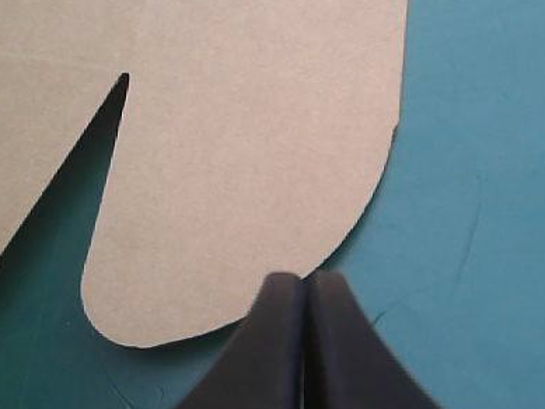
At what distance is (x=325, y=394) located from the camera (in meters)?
0.086

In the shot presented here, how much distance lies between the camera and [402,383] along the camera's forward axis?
0.087 metres

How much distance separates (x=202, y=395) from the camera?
0.272 ft

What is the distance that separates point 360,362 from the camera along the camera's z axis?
90 millimetres

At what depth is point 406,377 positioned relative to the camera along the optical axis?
88 mm
